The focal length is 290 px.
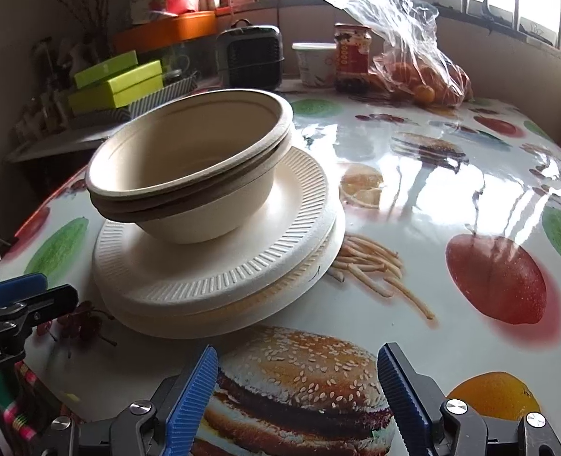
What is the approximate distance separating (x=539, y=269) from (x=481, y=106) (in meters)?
0.490

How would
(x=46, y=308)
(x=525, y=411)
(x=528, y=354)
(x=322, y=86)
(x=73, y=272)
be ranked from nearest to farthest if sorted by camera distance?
1. (x=525, y=411)
2. (x=528, y=354)
3. (x=46, y=308)
4. (x=73, y=272)
5. (x=322, y=86)

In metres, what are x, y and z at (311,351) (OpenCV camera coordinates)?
(0.014, 0.059, 0.131)

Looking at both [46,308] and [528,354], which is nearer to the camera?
[528,354]

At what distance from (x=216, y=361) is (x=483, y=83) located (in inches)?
31.95

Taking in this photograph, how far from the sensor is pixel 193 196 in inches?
4.93

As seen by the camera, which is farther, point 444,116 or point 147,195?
point 444,116

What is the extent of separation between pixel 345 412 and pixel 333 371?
0.021m

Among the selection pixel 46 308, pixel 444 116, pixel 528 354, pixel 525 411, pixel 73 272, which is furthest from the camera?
pixel 444 116

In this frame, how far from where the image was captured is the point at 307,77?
0.533m

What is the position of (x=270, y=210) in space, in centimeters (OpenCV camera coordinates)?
(-0.6, -1.1, 19.1)

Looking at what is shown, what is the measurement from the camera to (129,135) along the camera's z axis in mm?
188

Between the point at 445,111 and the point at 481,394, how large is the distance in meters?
0.471

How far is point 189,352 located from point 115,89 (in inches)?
24.08

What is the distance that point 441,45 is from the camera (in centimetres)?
54.4

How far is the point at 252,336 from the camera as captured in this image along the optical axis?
0.140 meters

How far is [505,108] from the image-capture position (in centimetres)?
46.1

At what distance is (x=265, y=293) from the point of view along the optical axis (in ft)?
0.446

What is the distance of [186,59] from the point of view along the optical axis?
2.250ft

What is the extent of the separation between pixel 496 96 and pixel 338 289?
2.456 feet

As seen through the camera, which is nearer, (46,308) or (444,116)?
(46,308)

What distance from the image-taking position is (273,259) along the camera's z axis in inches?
5.66

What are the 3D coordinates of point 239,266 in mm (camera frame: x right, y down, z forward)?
(-21, 20, 151)
